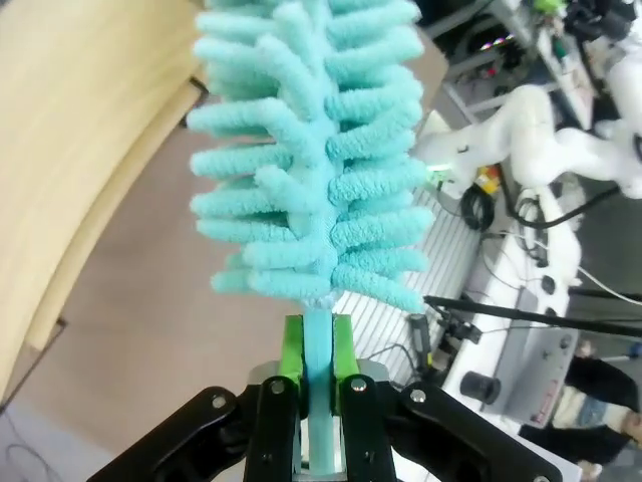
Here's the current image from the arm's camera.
Give me the range from the camera to the fluffy teal chenille duster at (312, 151). [centimetres] Answer in JSON.
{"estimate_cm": 10.1}
Give me the range from the camera to point (528, 36). [centimetres] Answer in JSON.
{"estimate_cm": 142.0}
Give me the range from the camera to point (310, 276). [centimetres] Answer in JSON.
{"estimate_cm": 11.4}
Give me the range from the camera to point (86, 75). [centimetres] Answer in JSON.
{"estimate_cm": 38.1}
